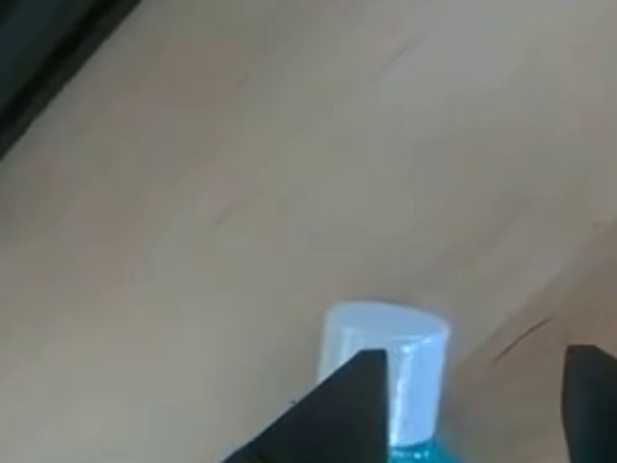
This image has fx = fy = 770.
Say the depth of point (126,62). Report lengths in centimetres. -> 15.3cm
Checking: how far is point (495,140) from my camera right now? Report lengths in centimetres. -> 13.9cm
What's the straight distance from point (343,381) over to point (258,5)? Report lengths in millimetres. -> 82mm
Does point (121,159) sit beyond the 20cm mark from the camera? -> no
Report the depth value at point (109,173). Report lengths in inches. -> 6.1in
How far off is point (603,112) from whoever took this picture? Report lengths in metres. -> 0.134m
